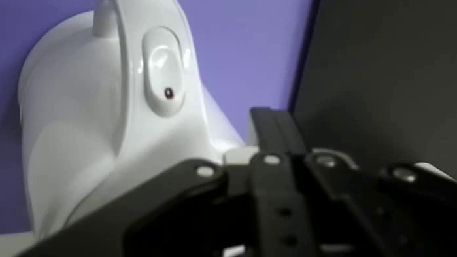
Q: Need to know how long the switch is before moving on. (Unit: cm) Roughly is fine. Use a full sentence.
A: Measured end to end, the switch is approximately 4 cm.
Q: Depth of the switch from the viewer? (Unit: cm) Roughly is fine. Use a full sentence.
A: The switch lies at roughly 21 cm from the camera.
Q: Does the width of the switch exceed 3 cm? (yes/no)
A: no
